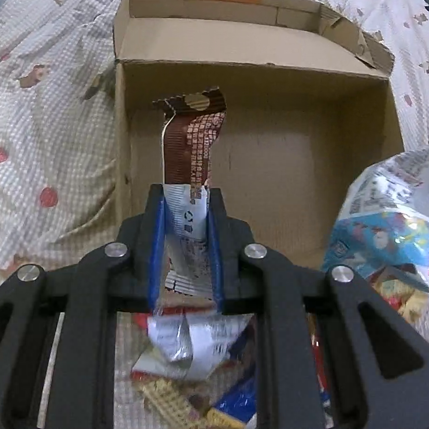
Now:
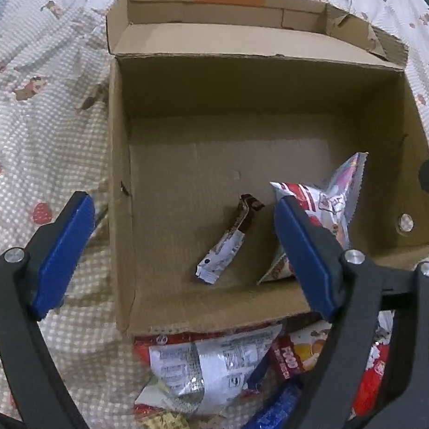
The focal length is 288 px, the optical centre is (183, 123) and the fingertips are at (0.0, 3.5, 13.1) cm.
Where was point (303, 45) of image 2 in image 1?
[294, 48]
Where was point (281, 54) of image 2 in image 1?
[271, 63]
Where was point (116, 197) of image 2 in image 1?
[121, 187]
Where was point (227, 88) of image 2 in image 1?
[221, 88]
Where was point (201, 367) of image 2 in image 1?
[190, 336]
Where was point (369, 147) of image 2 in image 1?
[350, 146]
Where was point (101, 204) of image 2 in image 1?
[104, 189]
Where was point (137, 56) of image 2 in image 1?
[141, 62]
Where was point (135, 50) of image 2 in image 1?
[139, 55]
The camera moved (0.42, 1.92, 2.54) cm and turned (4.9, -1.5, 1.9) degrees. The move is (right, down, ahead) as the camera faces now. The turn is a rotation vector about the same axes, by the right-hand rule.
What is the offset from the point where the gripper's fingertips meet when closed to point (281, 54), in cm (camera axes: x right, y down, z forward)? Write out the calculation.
Match in image 1: (271, 63)
Lens distortion: small
Corrected for the turn = (271, 63) rotated by (-4.9, 1.5, -1.9) degrees = (276, 85)
Shift in y = 85 − 54 = 31 px
Pixels from centre = 85 − 123 = -38 px
Depth = (focal length × move down − pixels from centre × move ahead) / shift = (288 × 1.92 − (-38) × 2.54) / 31 = (552.96 − (-96.52)) / 31 = 649.48 / 31 = 21.0 cm
Right of the camera ≈ 7.6 cm
Down from the camera ≈ -5.3 cm
From the fingertips = (right, down, depth) − fingertips = (7.6, -5.3, 21.0) − (0.0, 3.5, 13.1) = (7.6, -8.8, 7.9) cm
If I closed now, would that point be between the fingertips? no
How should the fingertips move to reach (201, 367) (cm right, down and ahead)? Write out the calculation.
Match in image 1: (190, 336)
Lens distortion: too large to triangulate
Depth by eye ≈ 12.7 cm
Right of the camera ≈ 1.1 cm
Down from the camera ≈ 14.8 cm
From the fingertips = (right, down, depth) − fingertips = (1.1, 14.8, 12.7) − (0.0, 3.5, 13.1) = (1.1, 11.3, -0.4) cm
If I closed now, would that point be between the fingertips? no
